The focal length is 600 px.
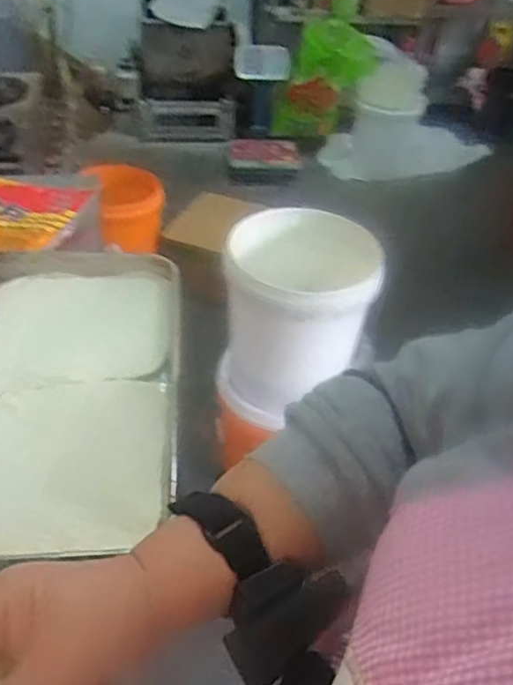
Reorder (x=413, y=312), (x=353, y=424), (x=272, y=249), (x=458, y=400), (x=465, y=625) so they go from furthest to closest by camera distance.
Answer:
1. (x=272, y=249)
2. (x=413, y=312)
3. (x=353, y=424)
4. (x=458, y=400)
5. (x=465, y=625)

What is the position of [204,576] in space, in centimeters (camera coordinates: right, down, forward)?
(-2.7, 12.0, 30.5)

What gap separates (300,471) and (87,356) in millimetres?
362

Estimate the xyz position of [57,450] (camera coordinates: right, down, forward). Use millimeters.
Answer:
(-181, 99, 547)

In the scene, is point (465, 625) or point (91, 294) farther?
point (91, 294)

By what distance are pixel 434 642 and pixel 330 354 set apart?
1091 mm

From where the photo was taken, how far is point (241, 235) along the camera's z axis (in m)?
1.378

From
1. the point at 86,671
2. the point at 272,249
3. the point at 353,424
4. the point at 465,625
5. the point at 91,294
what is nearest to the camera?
the point at 465,625

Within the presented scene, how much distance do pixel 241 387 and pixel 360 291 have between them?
0.332 m

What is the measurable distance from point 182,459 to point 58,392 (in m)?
1.044

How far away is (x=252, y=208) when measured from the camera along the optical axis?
7.796 ft

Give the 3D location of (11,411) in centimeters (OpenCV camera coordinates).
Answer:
(-23.6, 6.6, 58.0)

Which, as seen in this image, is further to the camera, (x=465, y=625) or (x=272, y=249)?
(x=272, y=249)

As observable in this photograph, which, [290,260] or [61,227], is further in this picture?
[290,260]

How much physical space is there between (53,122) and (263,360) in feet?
6.129

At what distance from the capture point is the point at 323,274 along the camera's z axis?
147.3 centimetres

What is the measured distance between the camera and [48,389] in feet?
1.992

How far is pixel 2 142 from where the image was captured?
2.209m

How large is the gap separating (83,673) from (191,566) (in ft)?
0.224

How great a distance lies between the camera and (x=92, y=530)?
1.571 ft

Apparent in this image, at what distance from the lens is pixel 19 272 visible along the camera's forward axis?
28.77 inches

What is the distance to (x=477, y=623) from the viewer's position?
0.671 feet

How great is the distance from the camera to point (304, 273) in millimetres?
1472
